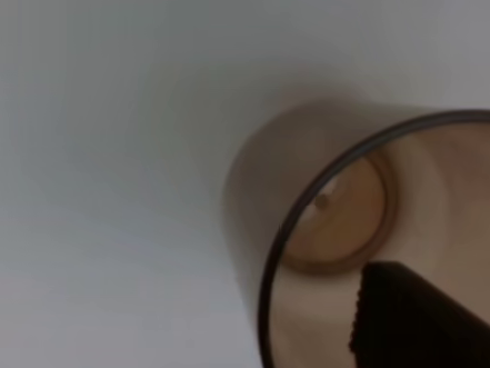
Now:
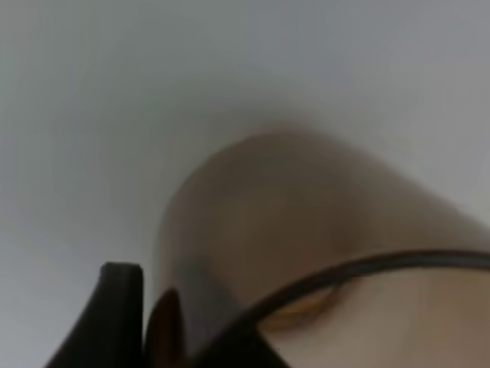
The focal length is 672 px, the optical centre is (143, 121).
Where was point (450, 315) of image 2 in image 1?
[435, 229]
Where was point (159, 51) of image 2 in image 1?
[174, 16]
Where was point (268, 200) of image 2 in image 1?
[272, 137]
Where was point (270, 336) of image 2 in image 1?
on the gripper
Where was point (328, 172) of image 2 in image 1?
[322, 112]
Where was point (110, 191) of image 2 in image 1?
[139, 135]
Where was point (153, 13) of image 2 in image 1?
out of view
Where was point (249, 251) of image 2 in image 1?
[258, 181]
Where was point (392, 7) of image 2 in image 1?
out of view
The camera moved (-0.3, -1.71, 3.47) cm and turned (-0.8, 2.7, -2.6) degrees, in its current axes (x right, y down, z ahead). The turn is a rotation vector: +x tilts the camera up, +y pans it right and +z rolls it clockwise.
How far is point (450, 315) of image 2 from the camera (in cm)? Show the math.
Match in image 1: (435, 229)
Lens distortion: small
Without the rotation = (435, 229) rotated by (0.8, -2.7, 2.6) degrees = (393, 230)
Shift in y = 230 - 315 = -85 px
Pixels from centre = 230 - 121 = 109 px
Depth = (focal length * move down - pixels from centre * move ahead) / shift = (672 * (-1.71) - 109 * 3.47) / (-85) = (-1149.12 - 378.23) / (-85) = -1527.35 / (-85) = 18.0 cm
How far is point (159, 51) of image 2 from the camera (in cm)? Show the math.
Match in image 1: (174, 16)
Lens distortion: small
Without the rotation = (174, 16) rotated by (0.8, -2.7, 2.6) degrees = (147, 7)
Shift in y = 7 - 51 = -44 px
Pixels from centre = 7 - 121 = -114 px
Depth = (focal length * move down - pixels from centre * move ahead) / shift = (672 * (-1.71) - (-114) * 3.47) / (-44) = (-1149.12 - (-395.58)) / (-44) = -753.54 / (-44) = 17.1 cm
